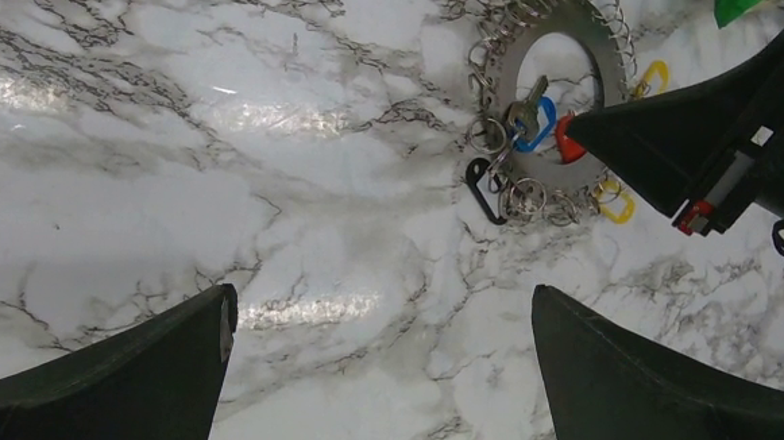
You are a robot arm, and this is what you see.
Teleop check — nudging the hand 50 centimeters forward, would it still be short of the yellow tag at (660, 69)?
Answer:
no
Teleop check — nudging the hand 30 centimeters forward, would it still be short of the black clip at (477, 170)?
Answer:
no
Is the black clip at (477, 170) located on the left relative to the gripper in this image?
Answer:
no
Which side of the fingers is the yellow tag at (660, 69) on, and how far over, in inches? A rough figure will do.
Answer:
right 8 inches
